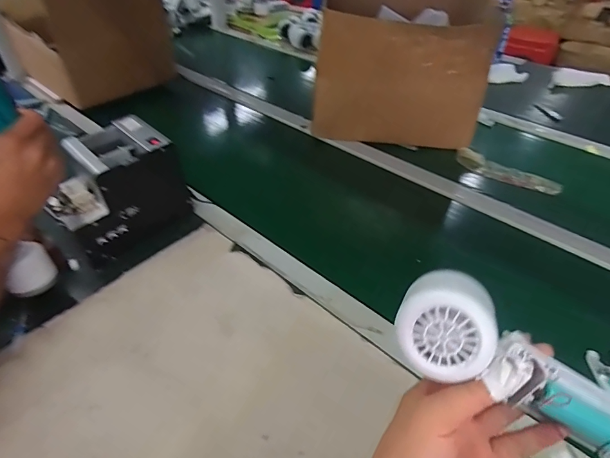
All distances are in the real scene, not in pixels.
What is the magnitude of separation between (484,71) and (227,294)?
0.610 meters

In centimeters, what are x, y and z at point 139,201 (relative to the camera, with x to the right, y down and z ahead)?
(-25.1, -4.2, 60.7)

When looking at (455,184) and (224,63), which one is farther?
(224,63)

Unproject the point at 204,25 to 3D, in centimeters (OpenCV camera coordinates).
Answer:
(-36.1, -73.5, 144.7)

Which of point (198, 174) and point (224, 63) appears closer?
point (198, 174)

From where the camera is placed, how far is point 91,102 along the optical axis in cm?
104.3

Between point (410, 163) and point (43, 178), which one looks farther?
point (410, 163)

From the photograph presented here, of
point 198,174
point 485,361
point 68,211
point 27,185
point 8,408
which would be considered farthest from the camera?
point 198,174

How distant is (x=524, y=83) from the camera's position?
1.120m

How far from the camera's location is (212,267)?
23.65 inches

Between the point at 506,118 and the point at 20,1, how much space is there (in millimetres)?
1274

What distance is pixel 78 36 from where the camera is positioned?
91.6cm

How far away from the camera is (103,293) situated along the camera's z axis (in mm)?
565

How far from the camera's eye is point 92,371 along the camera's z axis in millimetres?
470

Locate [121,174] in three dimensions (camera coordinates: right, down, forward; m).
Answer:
(-0.257, -0.076, 0.563)

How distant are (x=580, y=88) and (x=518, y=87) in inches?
5.88

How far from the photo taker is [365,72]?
30.40 inches

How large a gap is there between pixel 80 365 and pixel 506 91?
3.919 ft

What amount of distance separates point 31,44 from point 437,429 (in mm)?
1307

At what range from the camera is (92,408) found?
1.445 ft

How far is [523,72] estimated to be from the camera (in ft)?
3.742

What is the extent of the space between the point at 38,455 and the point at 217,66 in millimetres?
1474

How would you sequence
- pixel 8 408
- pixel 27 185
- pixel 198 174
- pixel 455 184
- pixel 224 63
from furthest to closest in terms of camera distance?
pixel 224 63 > pixel 198 174 > pixel 455 184 > pixel 27 185 > pixel 8 408
